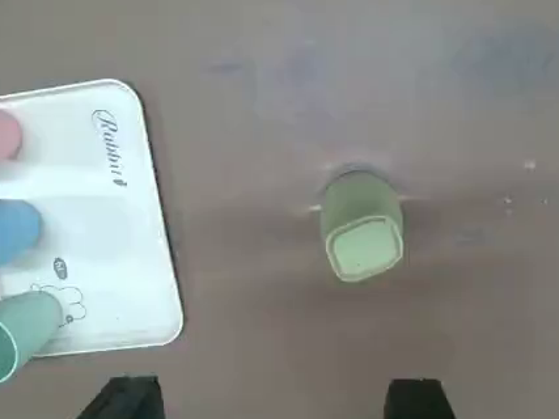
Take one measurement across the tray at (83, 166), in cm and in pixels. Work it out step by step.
True span ≈ 30.9 cm
Edge pixels: (43, 89), (95, 351)
Span in pixels = √((95 - 43)² + (351 - 89)²) = 267 px
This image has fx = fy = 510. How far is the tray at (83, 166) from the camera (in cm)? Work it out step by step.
Depth = focal length · true span / span in pixels = 510 · 30.9 / 267 = 59.0 cm
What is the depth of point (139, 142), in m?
0.555
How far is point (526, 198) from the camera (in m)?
0.539
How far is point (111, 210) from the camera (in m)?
0.575
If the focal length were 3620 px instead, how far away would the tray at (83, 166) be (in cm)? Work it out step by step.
Depth = focal length · true span / span in pixels = 3620 · 30.9 / 267 = 418.9 cm
